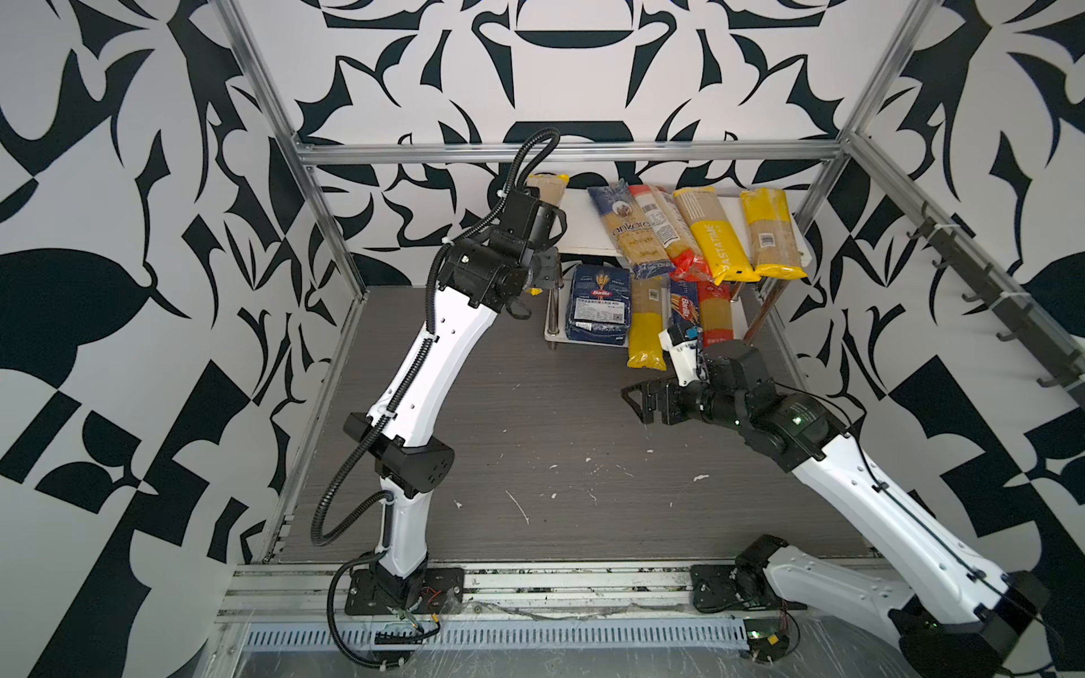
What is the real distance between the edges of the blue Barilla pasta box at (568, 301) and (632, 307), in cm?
15.3
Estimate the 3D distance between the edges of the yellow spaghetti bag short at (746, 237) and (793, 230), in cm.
8.5
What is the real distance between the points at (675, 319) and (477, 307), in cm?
68.6
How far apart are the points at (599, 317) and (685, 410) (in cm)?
40.4
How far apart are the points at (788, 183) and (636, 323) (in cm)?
48.8
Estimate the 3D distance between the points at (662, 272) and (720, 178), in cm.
42.7
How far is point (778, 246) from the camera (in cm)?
77.1
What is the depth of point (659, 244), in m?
0.787
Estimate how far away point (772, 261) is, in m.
0.757
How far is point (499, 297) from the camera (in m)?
0.494
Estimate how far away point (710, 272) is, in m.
0.748
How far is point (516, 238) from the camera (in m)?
0.518
